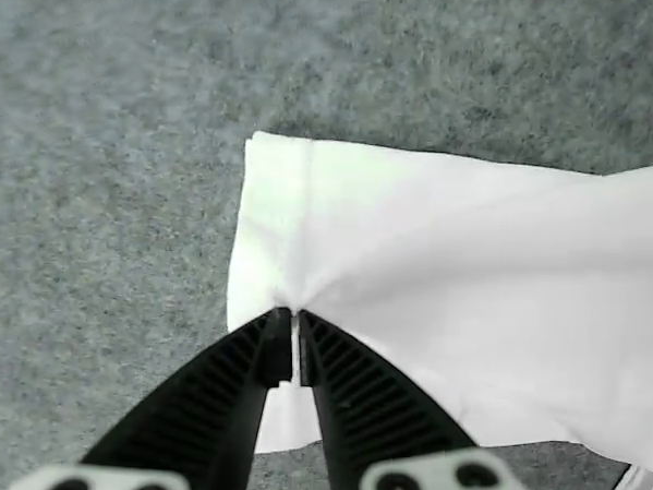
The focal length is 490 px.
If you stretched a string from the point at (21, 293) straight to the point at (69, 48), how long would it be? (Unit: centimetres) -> 9.4 centimetres
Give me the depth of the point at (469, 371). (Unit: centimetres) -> 18.1 centimetres
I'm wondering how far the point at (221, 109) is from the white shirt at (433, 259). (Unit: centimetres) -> 8.5 centimetres
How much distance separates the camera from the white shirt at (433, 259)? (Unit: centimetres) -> 16.5 centimetres
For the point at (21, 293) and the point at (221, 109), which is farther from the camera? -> The point at (21, 293)
